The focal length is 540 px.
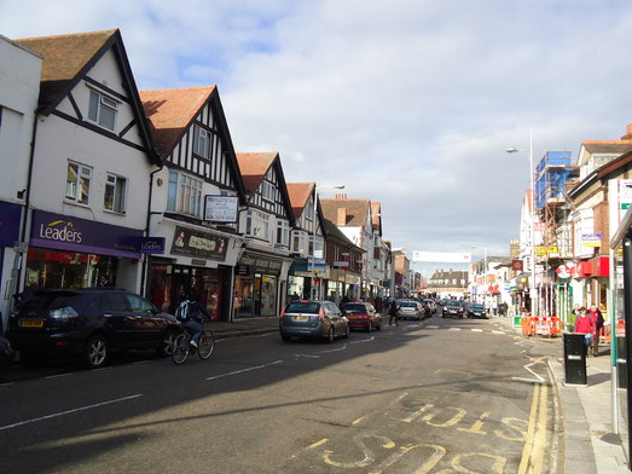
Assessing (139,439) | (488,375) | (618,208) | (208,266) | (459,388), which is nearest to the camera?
(139,439)

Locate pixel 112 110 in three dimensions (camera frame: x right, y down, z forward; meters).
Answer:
(-7.21, -4.48, 18.96)

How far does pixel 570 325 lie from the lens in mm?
20197

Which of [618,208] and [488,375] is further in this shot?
[488,375]

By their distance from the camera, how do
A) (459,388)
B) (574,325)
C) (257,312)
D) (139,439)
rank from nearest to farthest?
(139,439), (459,388), (574,325), (257,312)

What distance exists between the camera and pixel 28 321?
11.2 m

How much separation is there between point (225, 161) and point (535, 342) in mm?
16738

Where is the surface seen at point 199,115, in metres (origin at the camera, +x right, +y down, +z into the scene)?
(-5.15, -5.39, 23.76)

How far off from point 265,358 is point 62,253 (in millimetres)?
7672

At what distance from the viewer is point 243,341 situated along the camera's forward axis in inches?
740

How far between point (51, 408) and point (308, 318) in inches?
472

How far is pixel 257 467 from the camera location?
5.49 meters

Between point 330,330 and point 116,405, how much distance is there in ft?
40.7

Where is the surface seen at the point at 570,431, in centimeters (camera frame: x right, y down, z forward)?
(371, 283, 795)

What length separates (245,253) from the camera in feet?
93.1

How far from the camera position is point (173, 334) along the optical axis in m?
14.1

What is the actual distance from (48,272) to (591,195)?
27.3 m

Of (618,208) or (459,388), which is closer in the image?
(618,208)

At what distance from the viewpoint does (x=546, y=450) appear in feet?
22.8

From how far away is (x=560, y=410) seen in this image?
9.45 meters

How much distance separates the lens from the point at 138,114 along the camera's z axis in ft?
65.1

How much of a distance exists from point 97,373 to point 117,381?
131 centimetres

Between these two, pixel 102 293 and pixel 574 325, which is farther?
pixel 574 325
